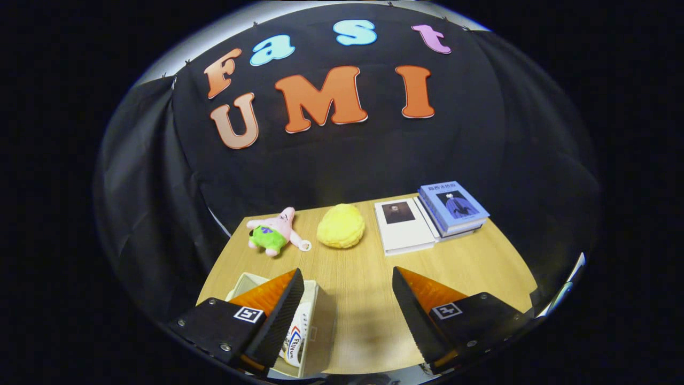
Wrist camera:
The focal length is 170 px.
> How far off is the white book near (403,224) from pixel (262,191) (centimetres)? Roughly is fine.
71 centimetres
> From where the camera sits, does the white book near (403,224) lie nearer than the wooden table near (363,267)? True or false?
false
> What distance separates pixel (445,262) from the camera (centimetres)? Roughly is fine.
41 centimetres
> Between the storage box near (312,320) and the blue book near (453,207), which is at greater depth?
the blue book
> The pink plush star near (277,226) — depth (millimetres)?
561 millimetres
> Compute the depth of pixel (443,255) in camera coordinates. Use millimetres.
435 millimetres
